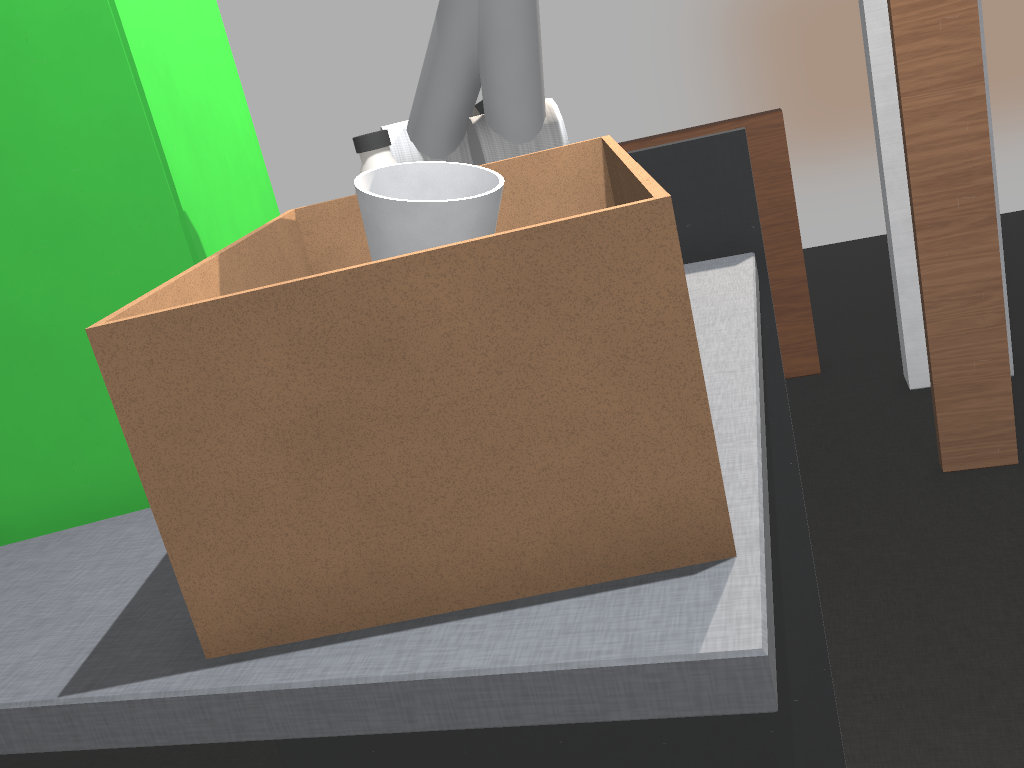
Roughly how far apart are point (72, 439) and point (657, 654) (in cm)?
47.6

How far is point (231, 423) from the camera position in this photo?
0.454 meters

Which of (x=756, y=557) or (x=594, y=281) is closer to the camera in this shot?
(x=594, y=281)

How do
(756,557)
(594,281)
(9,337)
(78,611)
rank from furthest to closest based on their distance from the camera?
(9,337) > (78,611) > (756,557) > (594,281)

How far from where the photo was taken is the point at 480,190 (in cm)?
64.4

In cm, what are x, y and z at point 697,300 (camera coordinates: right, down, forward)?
(16.9, -7.6, 92.0)

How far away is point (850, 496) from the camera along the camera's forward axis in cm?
239.7

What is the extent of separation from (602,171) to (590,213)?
0.374 m

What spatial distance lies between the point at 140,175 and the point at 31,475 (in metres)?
0.226

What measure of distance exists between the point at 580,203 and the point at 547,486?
0.383m

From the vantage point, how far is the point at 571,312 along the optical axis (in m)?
0.435

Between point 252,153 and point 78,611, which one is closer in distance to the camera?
point 78,611

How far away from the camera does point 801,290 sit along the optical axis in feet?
10.302

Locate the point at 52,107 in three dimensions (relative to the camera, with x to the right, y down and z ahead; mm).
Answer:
(-294, -177, 645)

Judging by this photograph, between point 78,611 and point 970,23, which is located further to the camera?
point 970,23

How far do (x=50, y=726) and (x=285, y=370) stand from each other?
0.717 feet

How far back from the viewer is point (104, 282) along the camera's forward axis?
0.678 meters

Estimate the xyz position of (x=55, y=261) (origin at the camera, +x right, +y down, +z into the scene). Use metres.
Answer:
(-0.304, -0.081, 0.671)

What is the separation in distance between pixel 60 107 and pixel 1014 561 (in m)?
1.927

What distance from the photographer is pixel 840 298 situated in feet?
12.995

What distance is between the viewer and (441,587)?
47.6 cm

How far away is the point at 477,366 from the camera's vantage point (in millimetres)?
443

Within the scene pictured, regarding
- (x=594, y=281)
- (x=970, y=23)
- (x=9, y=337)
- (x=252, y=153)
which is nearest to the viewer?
(x=594, y=281)
